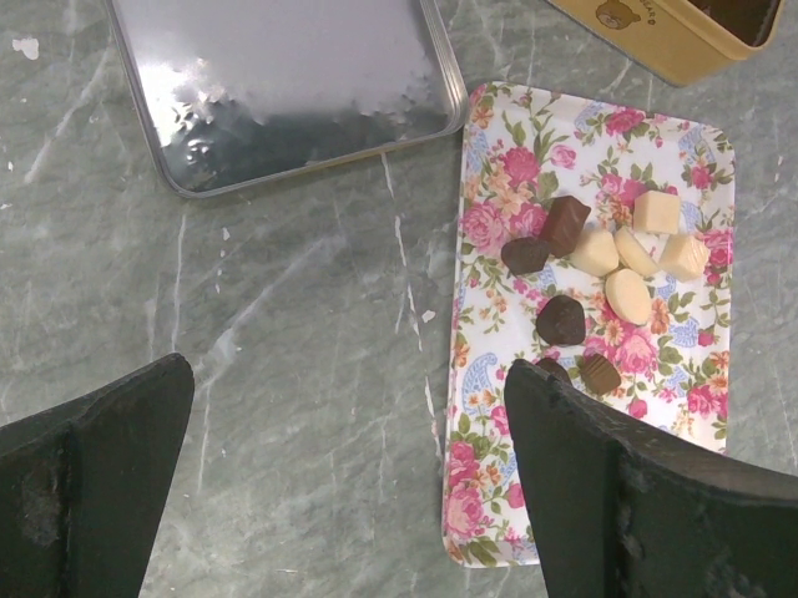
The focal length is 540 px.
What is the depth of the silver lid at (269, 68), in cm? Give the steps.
Actual span ~ 18.9 cm
Edge pixels: (136, 103), (442, 25)
Apparent span = sqrt((442 - 136)**2 + (103 - 25)**2) = 316 px
Depth = focal length * actual span / apparent span = 540 * 18.9 / 316 = 32.3 cm
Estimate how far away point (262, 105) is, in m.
0.304
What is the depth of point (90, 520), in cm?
9.5
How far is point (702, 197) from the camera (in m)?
0.390
